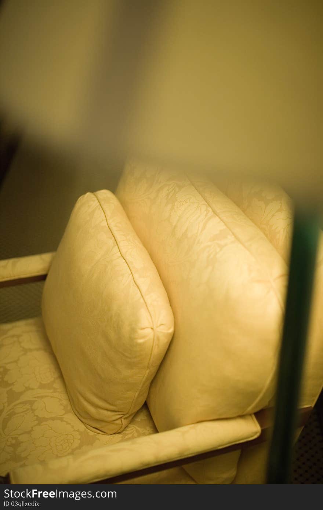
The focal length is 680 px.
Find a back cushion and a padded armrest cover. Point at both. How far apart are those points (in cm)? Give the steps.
Back cushion: at (209, 295), depth ≈ 122.3 cm
Padded armrest cover: at (140, 453), depth ≈ 120.7 cm
Difference across the image ≈ 30.5 cm
Depth difference = 122.3 - 120.7 = 1.6 cm
Total distance = √(difference across the image² + depth difference²) = √(30.5² + 1.6²) = 30.5 cm
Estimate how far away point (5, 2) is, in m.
0.602
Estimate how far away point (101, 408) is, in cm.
138.1
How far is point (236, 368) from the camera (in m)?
1.184
